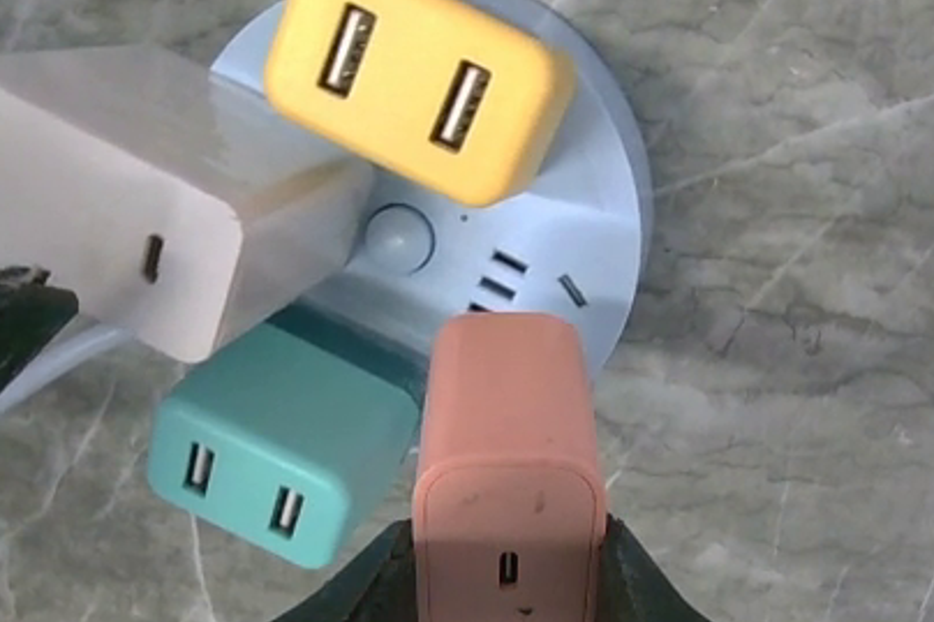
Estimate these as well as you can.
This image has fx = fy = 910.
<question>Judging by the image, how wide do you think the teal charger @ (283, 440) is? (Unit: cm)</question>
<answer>4.2</answer>
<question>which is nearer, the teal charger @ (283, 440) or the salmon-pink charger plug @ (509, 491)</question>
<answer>salmon-pink charger plug</answer>
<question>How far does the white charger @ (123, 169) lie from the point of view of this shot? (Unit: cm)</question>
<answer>13.3</answer>
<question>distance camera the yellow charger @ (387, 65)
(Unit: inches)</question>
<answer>5.1</answer>
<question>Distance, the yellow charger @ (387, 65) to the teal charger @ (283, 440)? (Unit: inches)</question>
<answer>2.7</answer>
